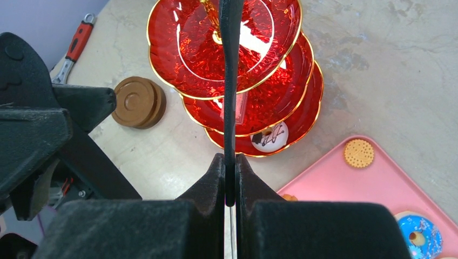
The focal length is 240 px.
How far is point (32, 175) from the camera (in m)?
0.150
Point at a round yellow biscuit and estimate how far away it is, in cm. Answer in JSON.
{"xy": [358, 151], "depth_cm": 39.1}
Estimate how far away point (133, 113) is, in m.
0.491
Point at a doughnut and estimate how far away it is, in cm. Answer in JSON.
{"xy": [269, 140], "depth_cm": 39.4}
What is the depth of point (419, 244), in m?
0.334
